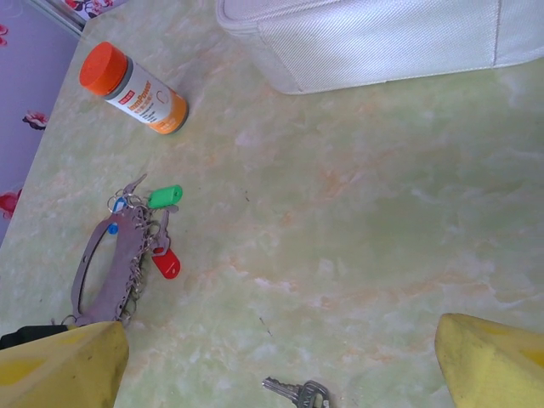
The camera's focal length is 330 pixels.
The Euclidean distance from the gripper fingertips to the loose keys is 0.178 meters.
